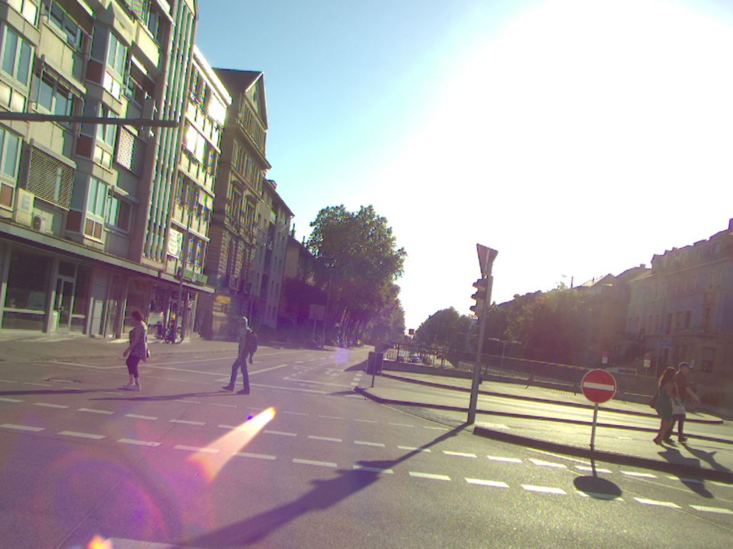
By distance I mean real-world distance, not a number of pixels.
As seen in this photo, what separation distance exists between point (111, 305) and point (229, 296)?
22.2 meters

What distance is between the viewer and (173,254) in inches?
1523

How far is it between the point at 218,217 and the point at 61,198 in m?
23.8

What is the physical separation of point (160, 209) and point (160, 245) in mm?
1890

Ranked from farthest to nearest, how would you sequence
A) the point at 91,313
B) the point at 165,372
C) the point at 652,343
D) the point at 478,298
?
the point at 652,343 → the point at 91,313 → the point at 165,372 → the point at 478,298

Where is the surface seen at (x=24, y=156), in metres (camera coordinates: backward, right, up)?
(-23.76, -12.08, 3.98)

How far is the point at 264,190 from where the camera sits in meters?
69.8

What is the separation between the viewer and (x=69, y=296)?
31.6 m

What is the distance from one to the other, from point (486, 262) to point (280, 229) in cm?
6647

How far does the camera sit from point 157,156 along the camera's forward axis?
34495 mm

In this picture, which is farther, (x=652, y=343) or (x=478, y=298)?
(x=652, y=343)

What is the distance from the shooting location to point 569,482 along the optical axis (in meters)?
8.51

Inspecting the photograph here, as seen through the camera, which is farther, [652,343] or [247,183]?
[652,343]

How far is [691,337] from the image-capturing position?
6017 cm

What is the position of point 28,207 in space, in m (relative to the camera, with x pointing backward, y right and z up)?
(-22.38, -11.32, 2.12)

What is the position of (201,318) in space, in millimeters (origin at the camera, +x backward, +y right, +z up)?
(-48728, -12244, -3161)

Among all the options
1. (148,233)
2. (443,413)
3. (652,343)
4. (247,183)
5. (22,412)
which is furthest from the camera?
(652,343)

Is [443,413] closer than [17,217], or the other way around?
[443,413]

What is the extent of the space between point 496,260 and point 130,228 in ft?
77.0

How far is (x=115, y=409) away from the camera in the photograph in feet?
33.4

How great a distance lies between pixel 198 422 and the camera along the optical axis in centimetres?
978

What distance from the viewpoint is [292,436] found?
9567 mm

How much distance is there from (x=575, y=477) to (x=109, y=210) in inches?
1177
